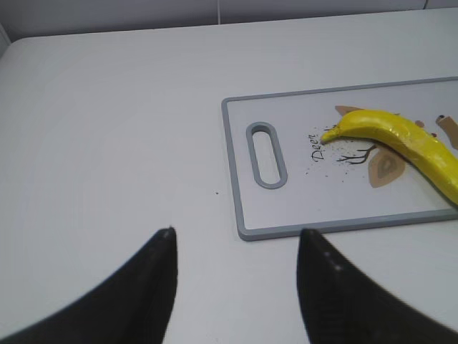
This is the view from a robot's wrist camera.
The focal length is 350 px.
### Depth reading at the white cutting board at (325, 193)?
400 mm

